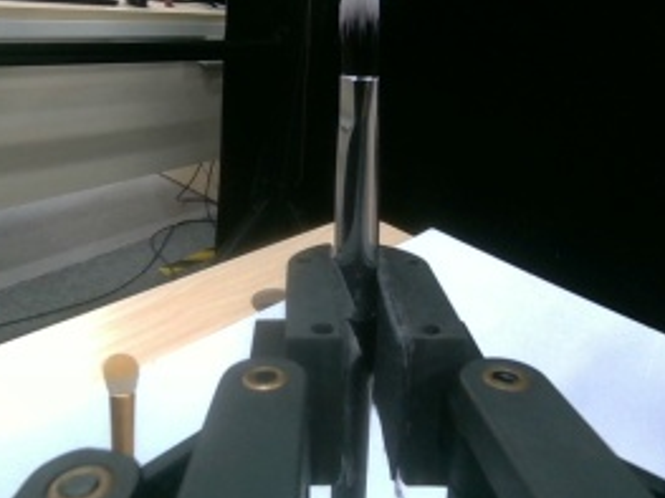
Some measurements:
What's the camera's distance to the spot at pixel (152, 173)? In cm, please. Roughly 177.5 centimetres
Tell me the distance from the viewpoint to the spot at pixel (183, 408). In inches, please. Roughly 13.6 inches
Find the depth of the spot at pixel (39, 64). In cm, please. Roughly 92.7 centimetres
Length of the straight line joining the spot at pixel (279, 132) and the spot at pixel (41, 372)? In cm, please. Roughly 120.2 centimetres
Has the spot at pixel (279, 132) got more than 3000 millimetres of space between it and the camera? Nope
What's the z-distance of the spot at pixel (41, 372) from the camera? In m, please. Roughly 0.370 metres
